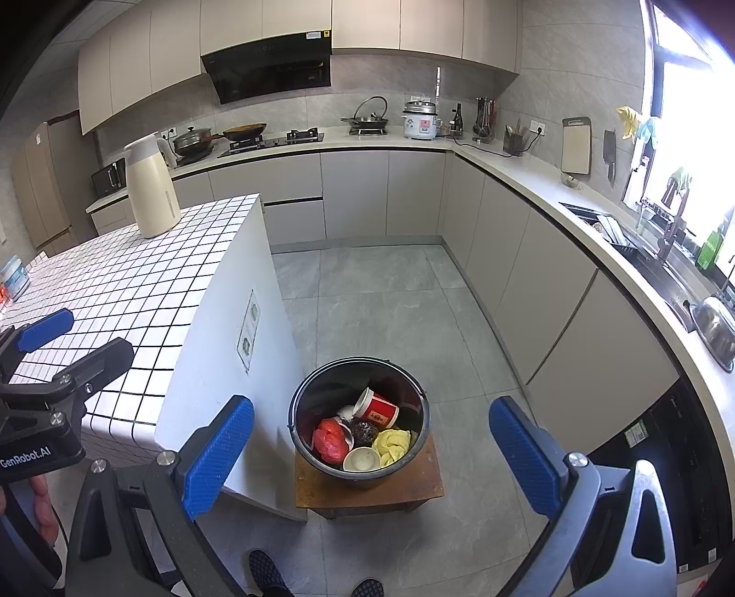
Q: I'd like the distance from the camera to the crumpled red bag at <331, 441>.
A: 0.503 meters
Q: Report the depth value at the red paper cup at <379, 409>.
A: 0.533 meters
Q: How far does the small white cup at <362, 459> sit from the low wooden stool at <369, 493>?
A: 0.138 meters
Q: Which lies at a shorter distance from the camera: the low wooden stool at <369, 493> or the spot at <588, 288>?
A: the low wooden stool at <369, 493>
